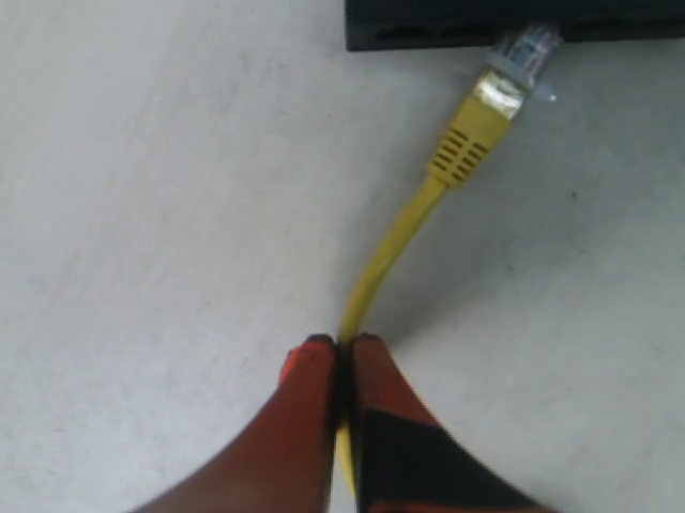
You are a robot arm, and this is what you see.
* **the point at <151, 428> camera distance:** 0.140 m
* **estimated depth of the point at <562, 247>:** 0.133 m
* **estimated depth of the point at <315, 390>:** 0.089 m
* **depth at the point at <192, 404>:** 0.139 m
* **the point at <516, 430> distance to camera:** 0.138 m
